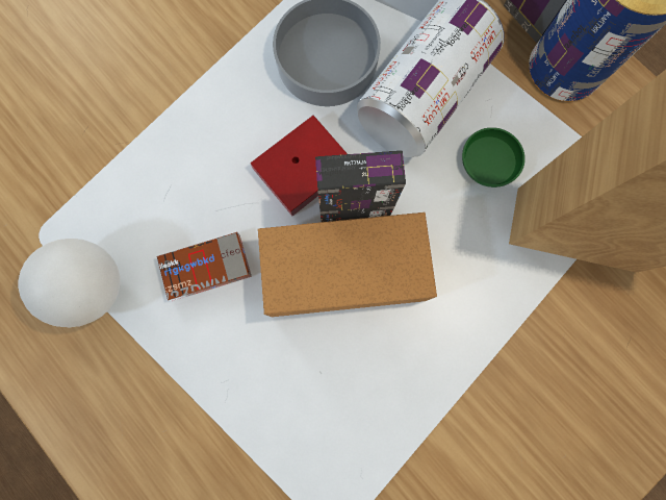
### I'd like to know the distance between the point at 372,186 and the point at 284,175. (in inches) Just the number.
4.6

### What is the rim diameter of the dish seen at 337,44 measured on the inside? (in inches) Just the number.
3.4

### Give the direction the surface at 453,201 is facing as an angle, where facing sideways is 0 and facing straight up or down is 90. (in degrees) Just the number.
90

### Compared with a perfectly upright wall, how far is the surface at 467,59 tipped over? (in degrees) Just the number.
53

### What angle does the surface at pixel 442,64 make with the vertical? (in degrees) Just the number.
77

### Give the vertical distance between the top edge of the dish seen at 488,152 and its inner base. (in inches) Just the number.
0.3

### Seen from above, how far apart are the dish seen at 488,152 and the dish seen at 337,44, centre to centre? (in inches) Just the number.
6.7

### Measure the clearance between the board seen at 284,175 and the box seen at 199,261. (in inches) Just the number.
1.7

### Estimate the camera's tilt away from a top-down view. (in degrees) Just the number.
11

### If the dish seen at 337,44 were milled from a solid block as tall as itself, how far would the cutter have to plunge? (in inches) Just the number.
0.8

